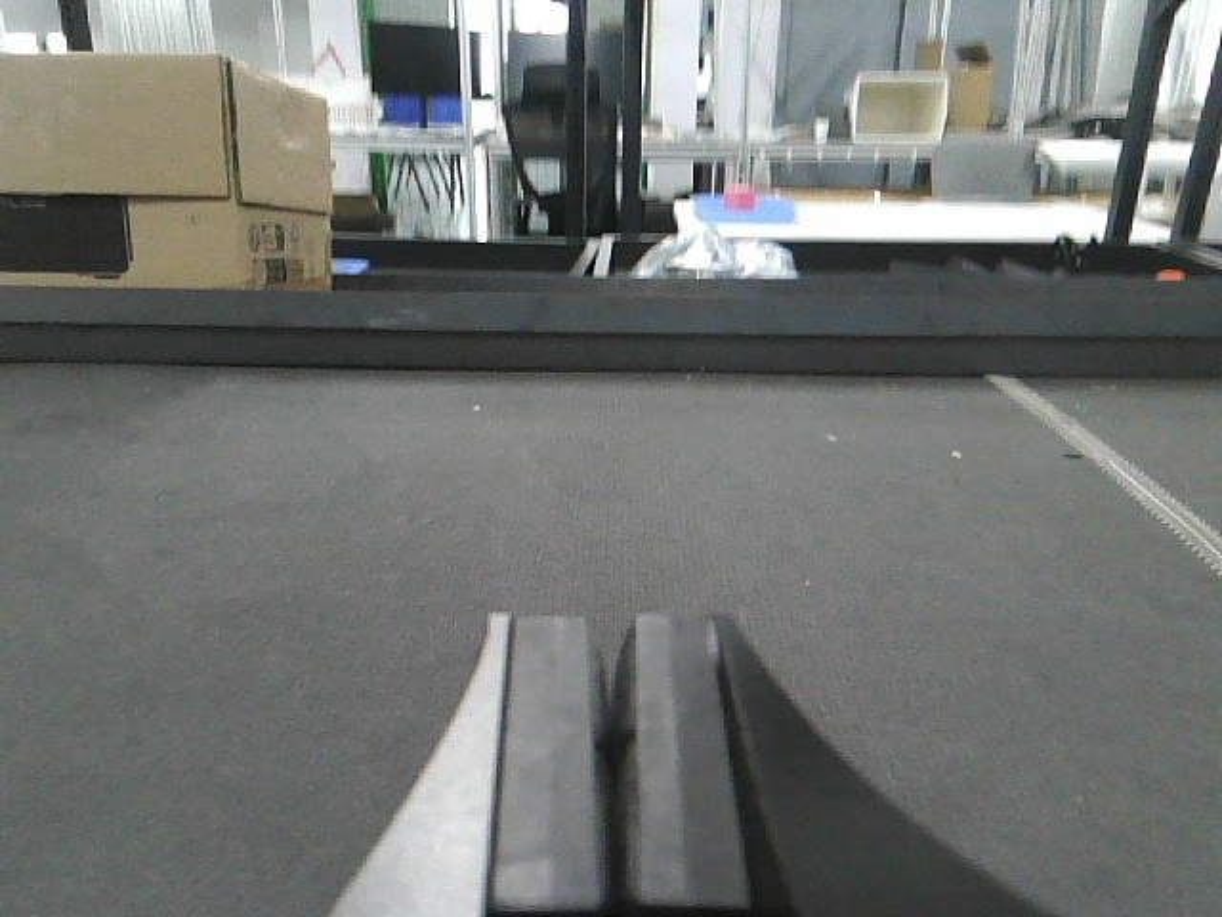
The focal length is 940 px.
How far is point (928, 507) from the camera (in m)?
0.634
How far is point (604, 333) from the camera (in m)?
0.903
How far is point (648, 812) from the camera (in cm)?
8.5
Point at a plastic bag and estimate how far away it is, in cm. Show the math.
Pixel: (701, 256)
Edge pixels: (646, 253), (789, 253)
Size in pixels = 789 - 646 = 143 px
True size ≈ 24.1 cm
Depth = focal length * true size / size in pixels = 940 * 24.1 / 143 = 158.4 cm
